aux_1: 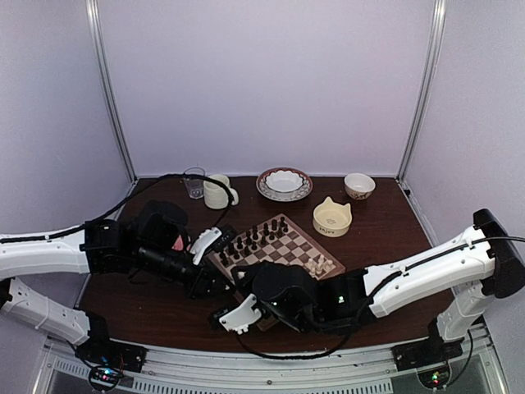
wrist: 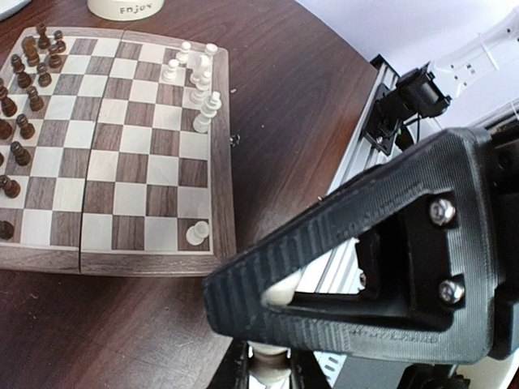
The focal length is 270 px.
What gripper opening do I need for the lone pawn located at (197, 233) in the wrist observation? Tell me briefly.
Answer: Probably around 0.017 meters.
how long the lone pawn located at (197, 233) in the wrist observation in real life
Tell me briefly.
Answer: About 0.025 meters.
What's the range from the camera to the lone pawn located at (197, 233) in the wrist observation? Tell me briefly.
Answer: Depth: 0.235 meters.
